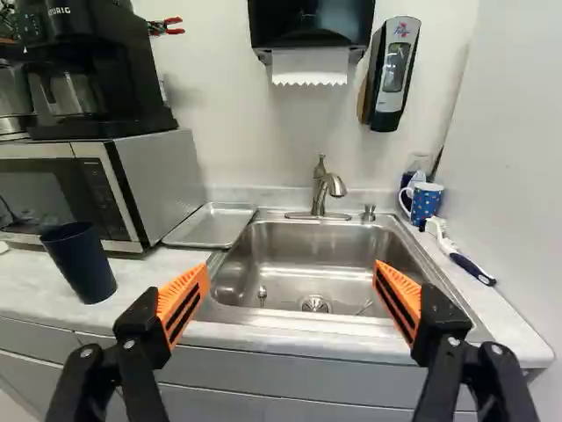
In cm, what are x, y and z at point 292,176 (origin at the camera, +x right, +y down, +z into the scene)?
(1.7, -17.1, 81.4)

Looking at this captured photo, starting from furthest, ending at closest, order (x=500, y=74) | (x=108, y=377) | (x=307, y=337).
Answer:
(x=500, y=74) → (x=307, y=337) → (x=108, y=377)

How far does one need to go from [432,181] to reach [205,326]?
835 millimetres

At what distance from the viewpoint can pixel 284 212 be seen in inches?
31.84

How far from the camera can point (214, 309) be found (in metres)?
0.425

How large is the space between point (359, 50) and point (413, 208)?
0.494 meters

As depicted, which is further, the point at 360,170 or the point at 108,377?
the point at 360,170

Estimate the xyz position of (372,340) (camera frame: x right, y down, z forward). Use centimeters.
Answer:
(14.7, 21.0, 36.3)

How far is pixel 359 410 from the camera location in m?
0.412

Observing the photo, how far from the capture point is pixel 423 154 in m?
0.724

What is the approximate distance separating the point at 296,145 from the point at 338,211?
0.967ft

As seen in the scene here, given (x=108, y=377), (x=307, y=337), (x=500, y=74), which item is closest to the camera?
(x=108, y=377)

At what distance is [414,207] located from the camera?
70.1cm

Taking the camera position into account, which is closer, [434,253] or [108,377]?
[108,377]

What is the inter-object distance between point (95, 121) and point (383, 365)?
78.1cm

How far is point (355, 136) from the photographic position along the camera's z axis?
2.378ft

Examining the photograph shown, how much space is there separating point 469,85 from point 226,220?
33.32 inches

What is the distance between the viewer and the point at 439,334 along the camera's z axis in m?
0.109

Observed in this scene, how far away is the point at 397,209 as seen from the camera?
788mm

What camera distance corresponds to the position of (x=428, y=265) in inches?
21.13

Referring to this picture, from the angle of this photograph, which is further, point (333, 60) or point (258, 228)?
point (258, 228)

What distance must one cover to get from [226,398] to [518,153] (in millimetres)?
799

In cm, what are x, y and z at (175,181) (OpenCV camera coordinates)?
(-35.4, -12.1, 65.3)
